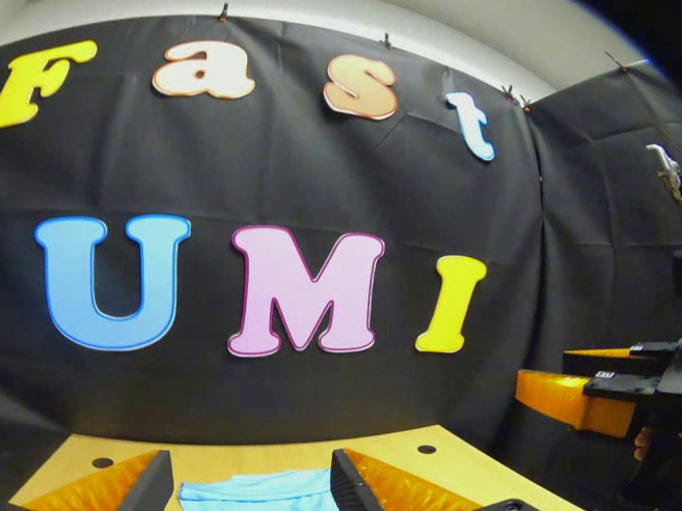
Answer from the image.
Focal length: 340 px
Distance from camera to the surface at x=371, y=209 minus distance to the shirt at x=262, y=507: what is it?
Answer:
34.6 cm.
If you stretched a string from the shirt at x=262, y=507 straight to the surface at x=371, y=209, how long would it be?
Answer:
76.7 cm.
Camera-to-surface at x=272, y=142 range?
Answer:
69.9 cm.
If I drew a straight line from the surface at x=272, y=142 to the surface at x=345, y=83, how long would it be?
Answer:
31.8 cm.
